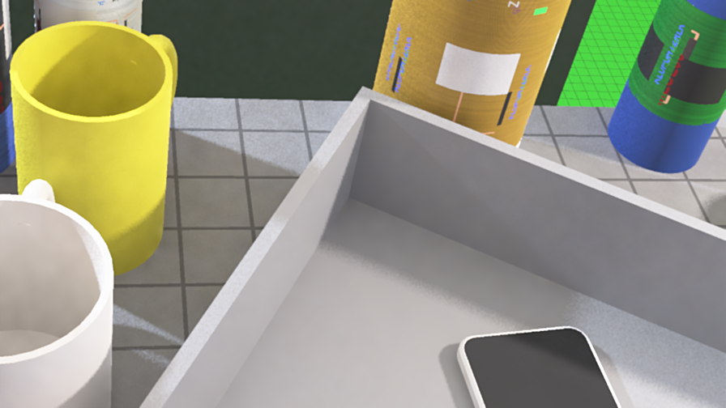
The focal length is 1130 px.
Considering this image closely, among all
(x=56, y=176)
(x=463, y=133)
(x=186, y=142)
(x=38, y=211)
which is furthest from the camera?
(x=186, y=142)

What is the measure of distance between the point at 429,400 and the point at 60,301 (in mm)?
179

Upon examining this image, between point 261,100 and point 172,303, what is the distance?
0.166m

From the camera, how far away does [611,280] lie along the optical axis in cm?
59.6

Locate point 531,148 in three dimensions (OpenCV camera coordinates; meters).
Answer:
(0.103, -0.034, 0.692)

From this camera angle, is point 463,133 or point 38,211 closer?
point 38,211

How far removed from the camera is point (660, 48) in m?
0.649

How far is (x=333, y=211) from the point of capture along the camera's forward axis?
60.6 cm

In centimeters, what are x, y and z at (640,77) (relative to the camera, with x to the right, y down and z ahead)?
(16.4, -7.5, 67.1)

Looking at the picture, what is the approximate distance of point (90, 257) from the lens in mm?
475

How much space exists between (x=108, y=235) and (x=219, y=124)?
5.35 inches

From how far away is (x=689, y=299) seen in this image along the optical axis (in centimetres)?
58.4

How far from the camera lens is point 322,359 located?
0.551 metres

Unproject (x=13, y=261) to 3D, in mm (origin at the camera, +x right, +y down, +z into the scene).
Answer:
(-153, 25, 498)

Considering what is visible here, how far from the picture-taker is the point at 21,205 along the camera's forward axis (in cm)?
47.3

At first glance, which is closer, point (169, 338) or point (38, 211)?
point (38, 211)

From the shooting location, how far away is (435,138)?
581 mm

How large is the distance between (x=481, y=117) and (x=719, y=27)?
0.147m

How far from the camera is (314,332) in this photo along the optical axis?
562 mm

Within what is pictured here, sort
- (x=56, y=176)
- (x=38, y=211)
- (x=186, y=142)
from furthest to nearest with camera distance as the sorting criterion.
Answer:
(x=186, y=142), (x=56, y=176), (x=38, y=211)

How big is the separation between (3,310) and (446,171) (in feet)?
0.756

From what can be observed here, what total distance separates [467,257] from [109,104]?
0.205 metres
